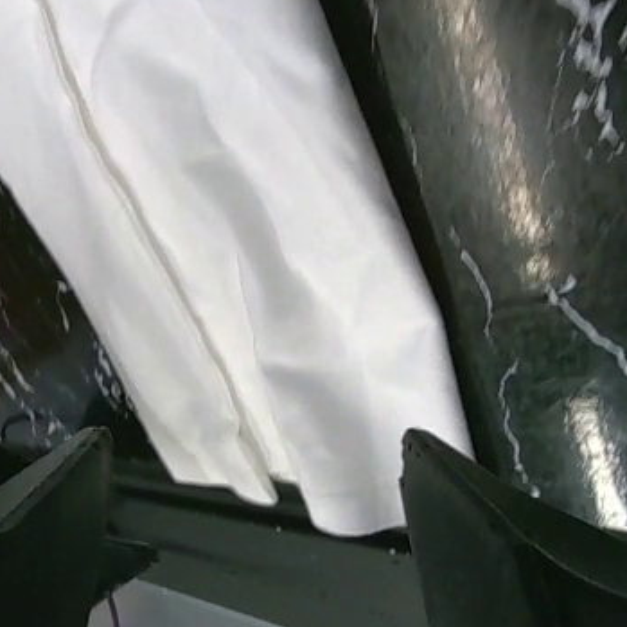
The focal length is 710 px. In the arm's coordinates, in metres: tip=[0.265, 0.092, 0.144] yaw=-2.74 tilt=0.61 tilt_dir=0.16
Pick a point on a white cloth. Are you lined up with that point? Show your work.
White cloth: pixel (135, 61)
Going straight down, the gripper lands at: (485, 175)
Error right in the image ≈ -0.140 m
Error up in the image ≈ 0.015 m
Image right, in the arm's axes = (cos(yaw), sin(yaw)) = (cos(-2.74), sin(-2.74)) = (-0.920, -0.391)
Image up, in the arm's axes = (-sin(yaw), cos(yaw)) = (0.391, -0.920)
Move = error right × image right + error up × image up = -0.140 × (-0.920, -0.391) + 0.015 × (0.391, -0.920) = (0.135, 0.041) m
New position = tip + move = (0.265, 0.092) + (0.135, 0.041) = (0.400, 0.133) m
Length of the move = √(0.135² + 0.041²) = 0.141 m
Lined up (within 0.02 m)? 0.141 ≥ 0.02, so no
